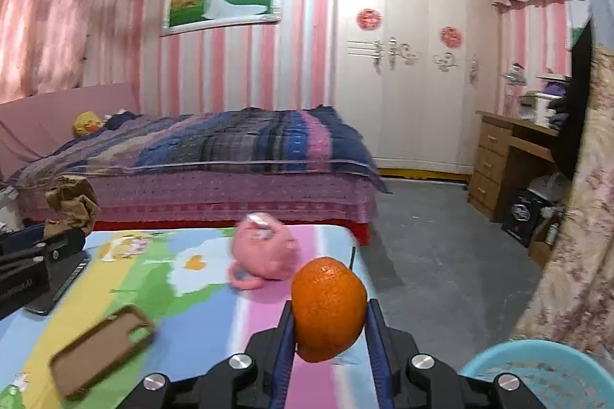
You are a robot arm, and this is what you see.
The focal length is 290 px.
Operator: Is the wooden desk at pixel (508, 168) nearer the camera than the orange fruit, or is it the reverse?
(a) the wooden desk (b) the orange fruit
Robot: (b)
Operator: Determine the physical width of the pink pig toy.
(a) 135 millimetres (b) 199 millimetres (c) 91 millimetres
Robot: (c)
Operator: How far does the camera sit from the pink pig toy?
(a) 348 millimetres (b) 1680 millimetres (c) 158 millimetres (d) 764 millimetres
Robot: (a)
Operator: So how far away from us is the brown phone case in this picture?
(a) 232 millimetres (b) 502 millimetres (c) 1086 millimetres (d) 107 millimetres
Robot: (a)
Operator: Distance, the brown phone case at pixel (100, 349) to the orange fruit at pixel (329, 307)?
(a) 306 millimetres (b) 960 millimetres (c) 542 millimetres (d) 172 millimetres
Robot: (a)
